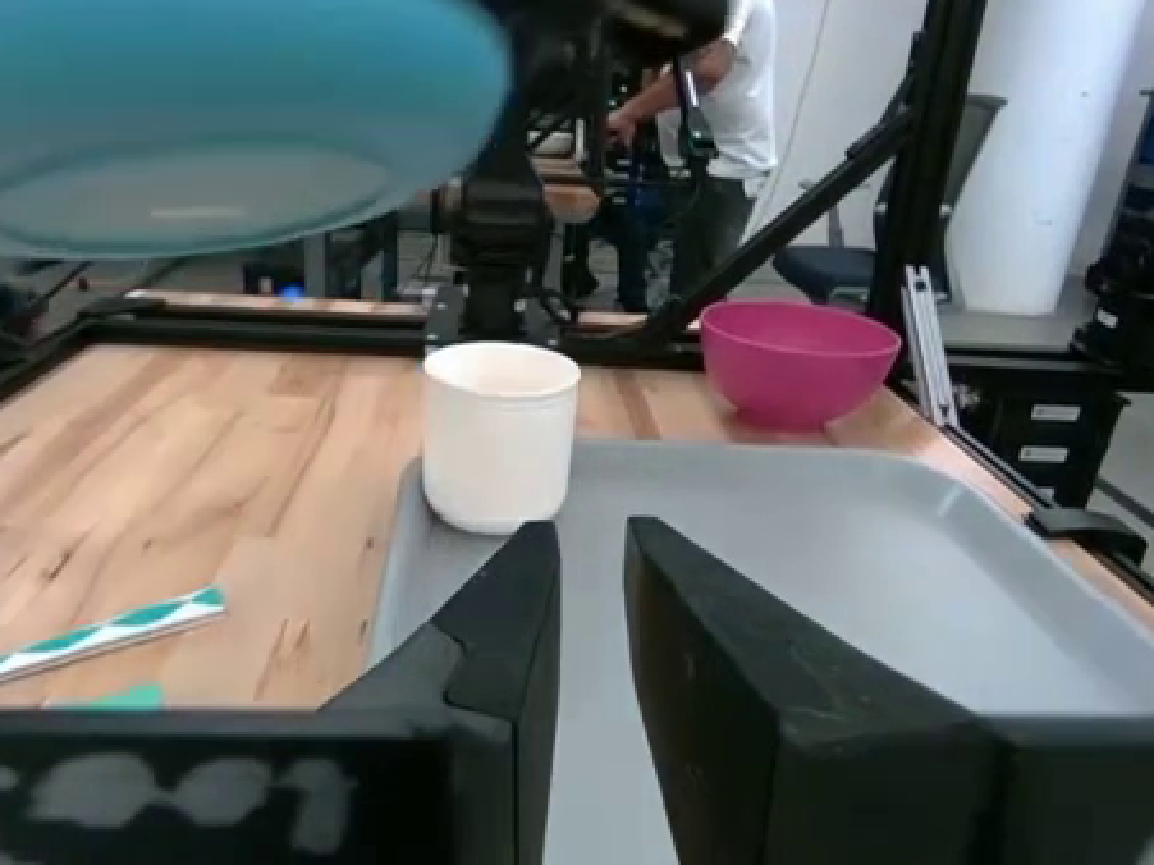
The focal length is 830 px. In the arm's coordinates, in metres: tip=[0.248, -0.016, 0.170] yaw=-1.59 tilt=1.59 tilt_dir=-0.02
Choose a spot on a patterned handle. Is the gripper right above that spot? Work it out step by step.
Patterned handle: at (170, 618)
Spot straight below the gripper: below the image
Gap right in the image ≈ -0.160 m
Gap up in the image ≈ 0.220 m
Image right, in the arm's axes = (cos(yaw), sin(yaw)) = (cos(-1.59), sin(-1.59)) = (-0.019, -1.000)
Image up, in the arm's axes = (-sin(yaw), cos(yaw)) = (1.000, -0.019)
Move = gap right · image right + gap up · image up = -0.160 · (-0.019, -1.000) + 0.220 · (1.000, -0.019) = (0.223, 0.156) m
Goal = tip + move = (0.248, -0.016) + (0.223, 0.156) = (0.471, 0.140) m
Length of the move = √(0.223² + 0.156²) = 0.272 m
Lined up (within 0.02 m)? 0.272 ≥ 0.02, so no
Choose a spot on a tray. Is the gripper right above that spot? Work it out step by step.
Tray: at (886, 548)
Spot straight below the gripper: below the image
Gap right in the image ≈ 0.209 m
Gap up in the image ≈ 0.332 m
Image right, in the arm's axes = (cos(yaw), sin(yaw)) = (cos(-1.59), sin(-1.59)) = (-0.019, -1.000)
Image up, in the arm's axes = (-sin(yaw), cos(yaw)) = (1.000, -0.019)
Move = gap right · image right + gap up · image up = 0.209 · (-0.019, -1.000) + 0.332 · (1.000, -0.019) = (0.328, -0.215) m
Goal = tip + move = (0.248, -0.016) + (0.328, -0.215) = (0.576, -0.231) m
Length of the move = √(0.328² + (-0.215)²) = 0.392 m
Lined up (within 0.02 m)? 0.392 ≥ 0.02, so no
